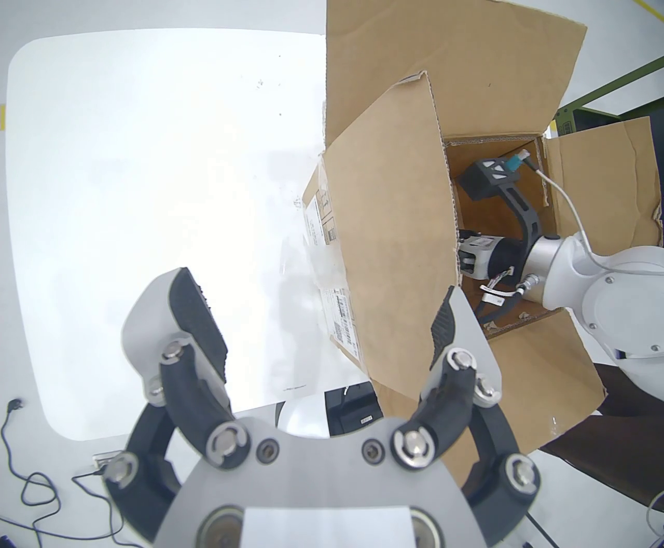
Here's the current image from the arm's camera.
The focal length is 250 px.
Let me know whether the white desk near (x=155, y=155) is farther from the camera than 800 millimetres. no
Distance of pixel (x=223, y=318) from the lens? Roughly is fine. Reply in plain English. The camera is 376 millimetres from pixel (x=223, y=318).
Pixel (x=125, y=125) closer than 820 millimetres to the lens? yes
pixel (x=70, y=79) further than 700 millimetres from cam no
Is it more than 600 millimetres from the camera to pixel (x=107, y=358)? no
What's the camera's distance to pixel (x=86, y=161)? Roughly is fine. Reply in plain English. Approximately 326 millimetres.
